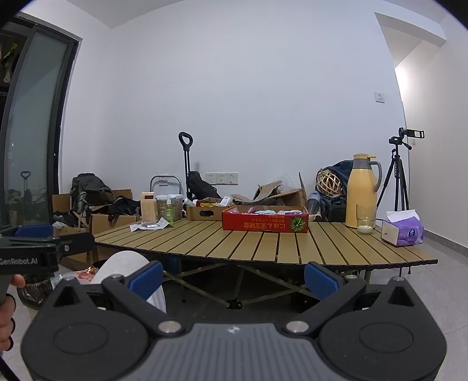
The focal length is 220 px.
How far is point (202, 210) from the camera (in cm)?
103.5
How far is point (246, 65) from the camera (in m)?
1.448
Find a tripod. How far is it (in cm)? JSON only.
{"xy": [397, 164], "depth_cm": 105.8}
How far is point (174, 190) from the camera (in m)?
1.709
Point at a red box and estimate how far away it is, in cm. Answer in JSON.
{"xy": [233, 221], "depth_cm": 82.0}
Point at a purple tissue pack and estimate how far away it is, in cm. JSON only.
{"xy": [407, 232], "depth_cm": 51.3}
